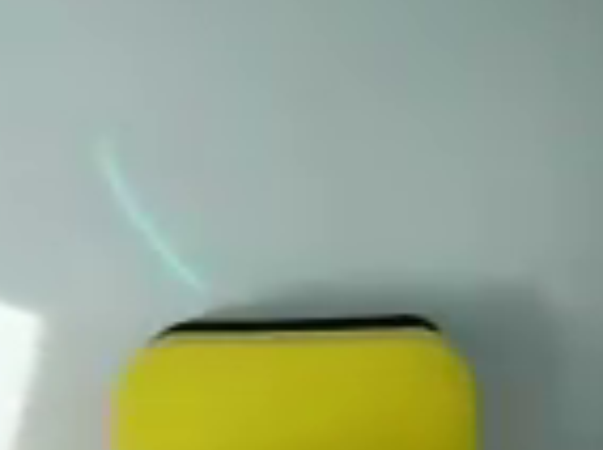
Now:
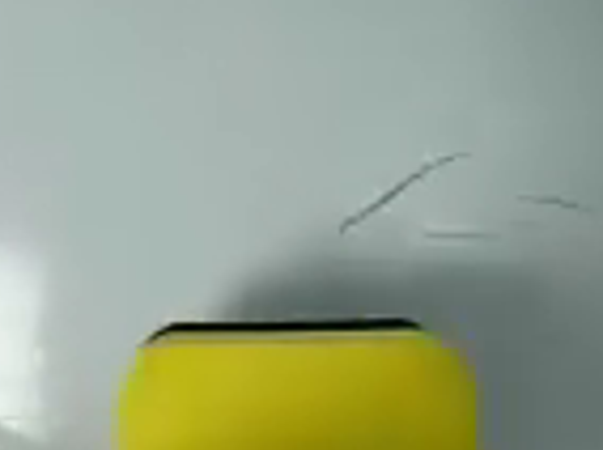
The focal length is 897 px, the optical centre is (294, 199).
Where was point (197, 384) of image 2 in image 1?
moved
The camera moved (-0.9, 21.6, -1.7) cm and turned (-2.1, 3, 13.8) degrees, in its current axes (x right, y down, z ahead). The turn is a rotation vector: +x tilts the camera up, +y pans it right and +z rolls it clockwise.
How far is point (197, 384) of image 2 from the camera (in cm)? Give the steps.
Same point in image 1: it moved, so can't triangulate
Depth ≈ 11.2 cm
